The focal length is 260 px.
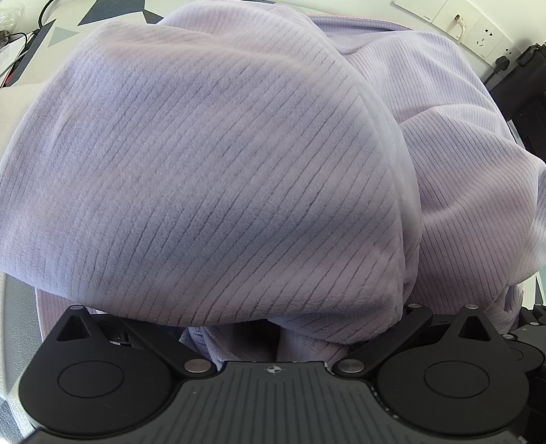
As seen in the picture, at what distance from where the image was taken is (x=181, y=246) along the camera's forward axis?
0.246ft

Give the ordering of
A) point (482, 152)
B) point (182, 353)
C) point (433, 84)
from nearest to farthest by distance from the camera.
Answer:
point (182, 353) < point (482, 152) < point (433, 84)

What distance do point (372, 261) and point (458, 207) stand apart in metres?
0.098

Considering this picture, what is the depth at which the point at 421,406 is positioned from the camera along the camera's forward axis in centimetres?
4.1

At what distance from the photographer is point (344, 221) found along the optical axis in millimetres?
77

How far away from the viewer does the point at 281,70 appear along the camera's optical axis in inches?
3.31

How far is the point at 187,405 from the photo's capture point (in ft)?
0.150

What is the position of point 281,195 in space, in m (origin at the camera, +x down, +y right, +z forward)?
(-0.007, 0.002, 0.074)

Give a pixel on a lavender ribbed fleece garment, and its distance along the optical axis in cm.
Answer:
[216, 162], 7.4 cm

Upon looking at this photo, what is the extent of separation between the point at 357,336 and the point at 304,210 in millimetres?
46

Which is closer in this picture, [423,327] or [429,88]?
[423,327]

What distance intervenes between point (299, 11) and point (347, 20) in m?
0.108

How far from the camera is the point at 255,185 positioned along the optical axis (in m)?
0.073

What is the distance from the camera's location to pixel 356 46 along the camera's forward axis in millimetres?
231

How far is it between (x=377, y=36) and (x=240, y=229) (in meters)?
0.295

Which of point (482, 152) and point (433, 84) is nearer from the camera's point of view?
point (482, 152)

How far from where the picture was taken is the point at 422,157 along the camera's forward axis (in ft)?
0.520

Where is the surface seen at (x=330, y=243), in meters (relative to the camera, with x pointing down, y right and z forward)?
(0.006, 0.017, 0.077)
